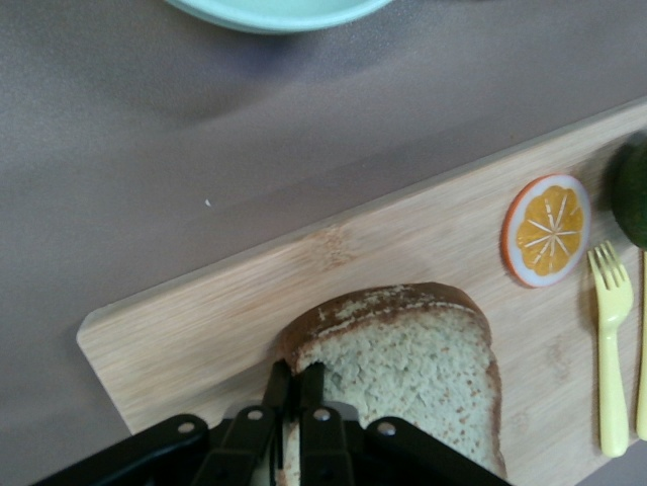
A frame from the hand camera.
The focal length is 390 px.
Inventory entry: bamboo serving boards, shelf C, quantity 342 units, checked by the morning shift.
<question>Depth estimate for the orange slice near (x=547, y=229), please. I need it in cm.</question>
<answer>Roughly 19.5 cm from the viewpoint.</answer>
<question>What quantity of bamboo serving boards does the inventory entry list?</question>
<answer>342 units</answer>
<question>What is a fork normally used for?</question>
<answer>Picking up and eating food</answer>
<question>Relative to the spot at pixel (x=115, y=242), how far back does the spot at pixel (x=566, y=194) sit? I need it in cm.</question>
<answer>Roughly 5.0 cm.</answer>
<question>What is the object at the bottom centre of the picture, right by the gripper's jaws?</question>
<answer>It is a slice of bread with a brown crust.</answer>
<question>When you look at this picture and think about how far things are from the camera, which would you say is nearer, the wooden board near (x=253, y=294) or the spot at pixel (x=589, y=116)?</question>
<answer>the wooden board near (x=253, y=294)</answer>
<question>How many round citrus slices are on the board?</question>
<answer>There is one round citrus slice on the board.</answer>
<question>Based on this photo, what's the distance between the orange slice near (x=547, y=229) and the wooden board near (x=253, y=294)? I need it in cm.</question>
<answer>Looks like 14.8 cm.</answer>
